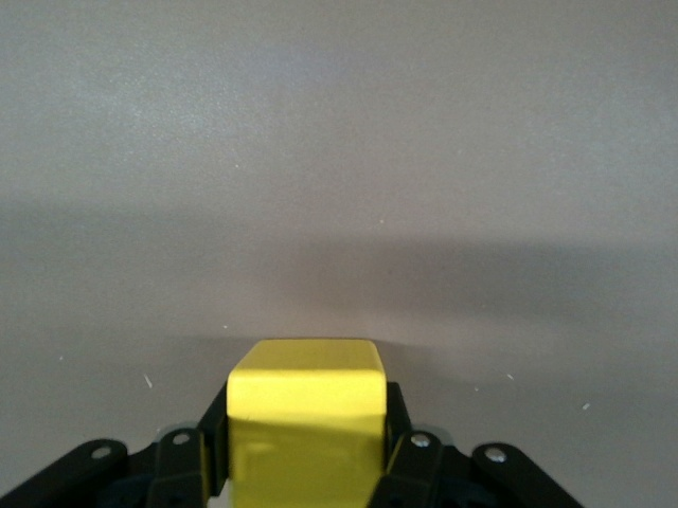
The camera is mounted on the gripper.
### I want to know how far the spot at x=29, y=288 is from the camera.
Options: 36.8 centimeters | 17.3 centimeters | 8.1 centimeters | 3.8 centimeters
17.3 centimeters

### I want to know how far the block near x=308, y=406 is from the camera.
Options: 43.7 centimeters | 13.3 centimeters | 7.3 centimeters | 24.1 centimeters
13.3 centimeters

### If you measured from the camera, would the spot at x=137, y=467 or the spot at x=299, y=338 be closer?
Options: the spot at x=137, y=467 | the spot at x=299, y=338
the spot at x=137, y=467

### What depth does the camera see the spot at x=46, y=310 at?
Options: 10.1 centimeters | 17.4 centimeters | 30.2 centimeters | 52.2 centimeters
17.4 centimeters

